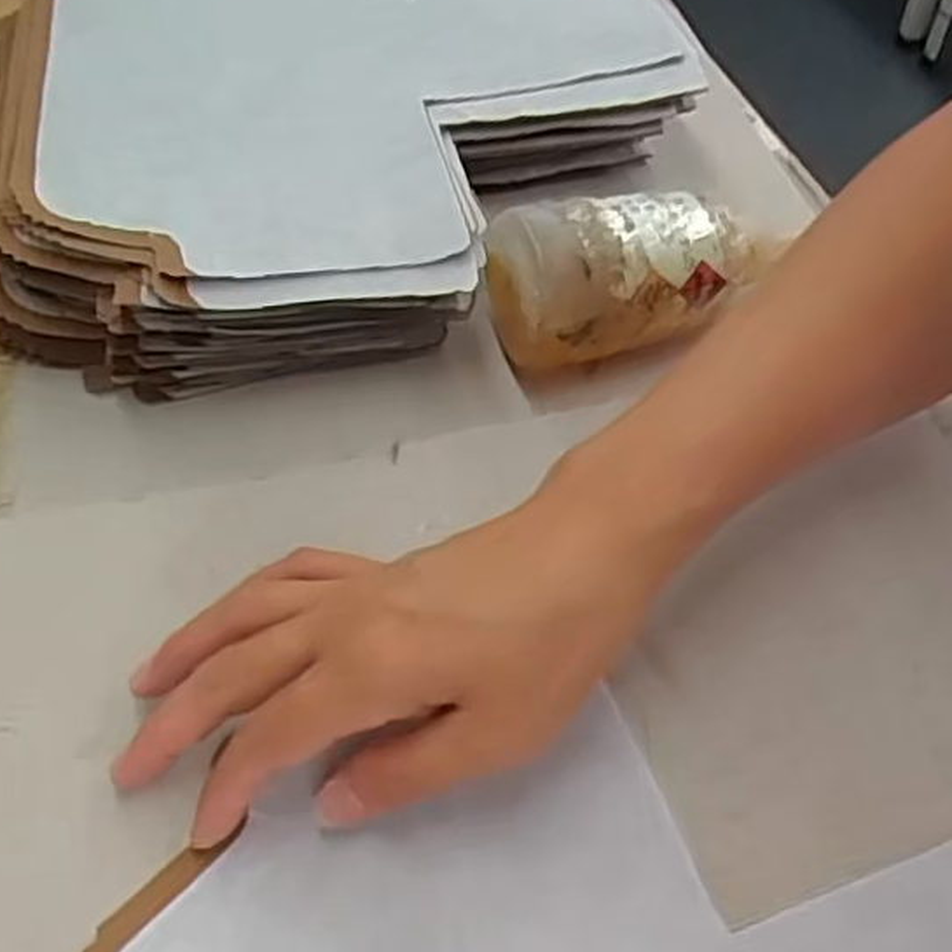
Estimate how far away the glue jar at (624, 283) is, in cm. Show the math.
Edge pixels: (488, 306), (762, 248)
True size ≈ 11.7 cm
Size in the image = √((762 − 488)² + (306 − 248)²) = 280 px
Focal length ≈ 1030 px
Distance = focal length × true size / size in the image = 1030 × 11.7 / 280 = 43.0 cm
